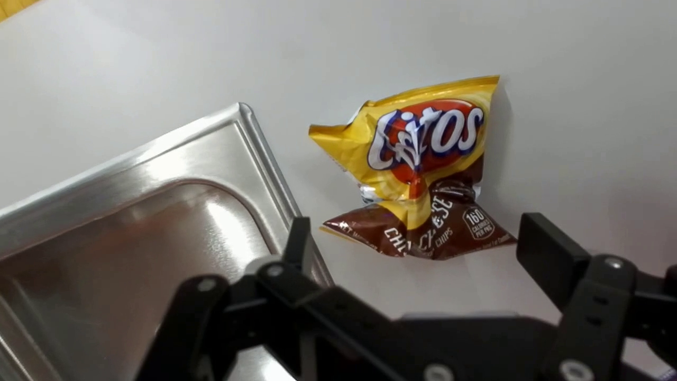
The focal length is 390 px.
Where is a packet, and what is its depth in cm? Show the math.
Position in the image: (408, 147)
Endpoints: (401, 93), (426, 258)
Size in pixels = √((426 - 401)² + (258 - 93)²) = 167 px
Real size ≈ 10.0 cm
Distance = focal length · real size / size in pixels = 390 · 10.0 / 167 = 23.4 cm
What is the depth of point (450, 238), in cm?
22.1
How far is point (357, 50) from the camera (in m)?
0.247
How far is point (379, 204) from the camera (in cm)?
23.2
